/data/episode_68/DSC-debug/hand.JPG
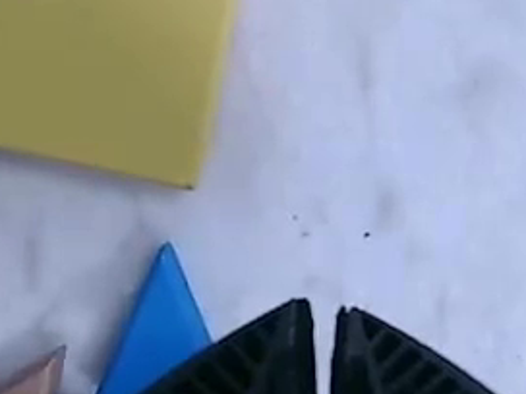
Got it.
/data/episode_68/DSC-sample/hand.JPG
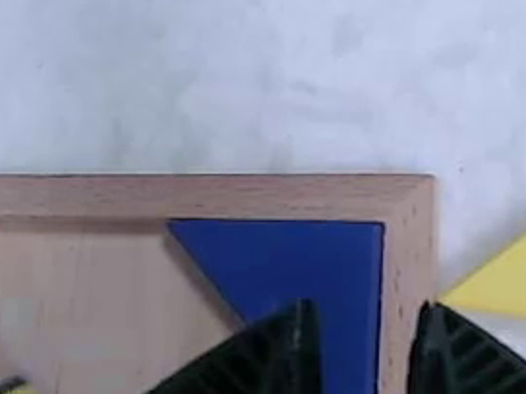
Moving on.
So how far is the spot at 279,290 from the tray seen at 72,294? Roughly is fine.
0.05 m

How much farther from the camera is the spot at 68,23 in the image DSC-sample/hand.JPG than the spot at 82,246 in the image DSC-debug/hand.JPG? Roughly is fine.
0.05 m

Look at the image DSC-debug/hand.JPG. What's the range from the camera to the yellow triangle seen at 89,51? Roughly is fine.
0.16 m

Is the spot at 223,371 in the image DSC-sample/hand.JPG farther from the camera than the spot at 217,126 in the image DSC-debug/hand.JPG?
no

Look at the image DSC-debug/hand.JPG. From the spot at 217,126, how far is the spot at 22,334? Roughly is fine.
0.06 m

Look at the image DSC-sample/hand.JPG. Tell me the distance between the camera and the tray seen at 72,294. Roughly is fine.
0.20 m

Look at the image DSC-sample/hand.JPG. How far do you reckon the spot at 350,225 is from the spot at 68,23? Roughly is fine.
0.09 m

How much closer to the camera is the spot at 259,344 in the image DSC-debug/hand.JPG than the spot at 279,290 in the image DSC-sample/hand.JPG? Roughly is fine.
0.06 m

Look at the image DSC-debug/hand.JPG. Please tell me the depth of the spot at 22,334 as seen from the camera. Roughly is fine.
0.18 m

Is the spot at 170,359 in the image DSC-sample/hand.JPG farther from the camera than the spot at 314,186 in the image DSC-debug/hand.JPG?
yes

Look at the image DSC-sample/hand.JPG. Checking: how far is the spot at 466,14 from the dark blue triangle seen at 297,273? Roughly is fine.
0.07 m

